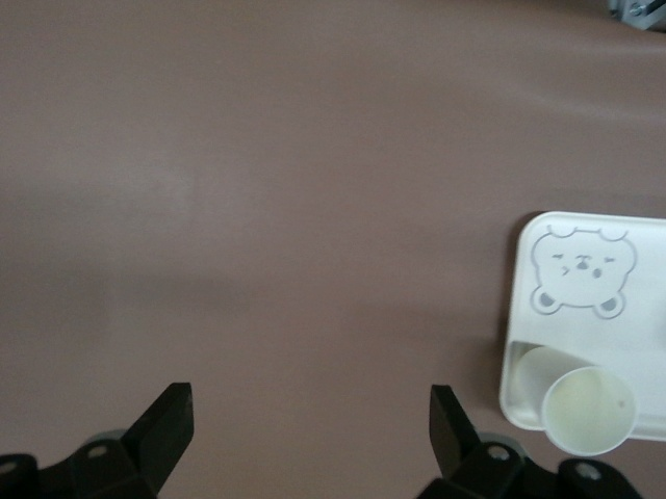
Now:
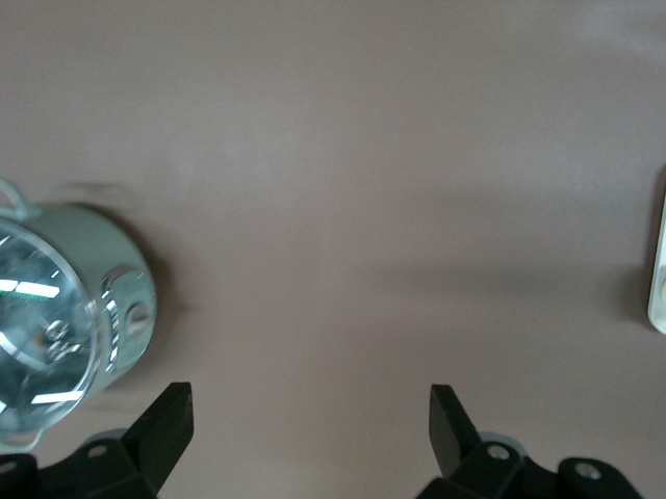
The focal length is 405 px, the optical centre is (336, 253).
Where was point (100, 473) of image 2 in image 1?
on the gripper
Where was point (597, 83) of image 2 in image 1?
[437, 119]
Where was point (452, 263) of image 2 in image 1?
[264, 322]
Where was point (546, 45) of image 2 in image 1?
[377, 70]
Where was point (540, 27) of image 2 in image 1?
[370, 49]
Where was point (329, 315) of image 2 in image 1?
[116, 375]
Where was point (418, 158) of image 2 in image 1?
[226, 192]
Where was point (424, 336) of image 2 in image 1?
[230, 409]
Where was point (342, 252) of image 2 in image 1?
[134, 298]
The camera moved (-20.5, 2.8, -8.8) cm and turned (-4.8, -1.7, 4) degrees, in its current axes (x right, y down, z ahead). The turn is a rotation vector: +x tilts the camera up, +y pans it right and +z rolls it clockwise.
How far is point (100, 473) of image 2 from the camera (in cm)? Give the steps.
In image 1: it moves with the camera, so can't triangulate
Depth ≈ 9.6 cm
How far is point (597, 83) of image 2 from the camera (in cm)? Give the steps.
In image 1: (437, 119)
Lens distortion: small
With the camera's turn undone = (437, 119) rotated by (4.8, 1.7, -4) degrees = (442, 71)
Shift in x = 442 − 597 = -155 px
Pixels from centre = 442 − 336 = 106 px
Depth = (focal length × move right − pixels from centre × move ahead) ÷ shift = (405 × (-20.5) − 106 × (-8.8)) ÷ (-155) = (-8302.5 − (-932.8)) ÷ (-155) = -7369.7 ÷ (-155) = 47.5 cm
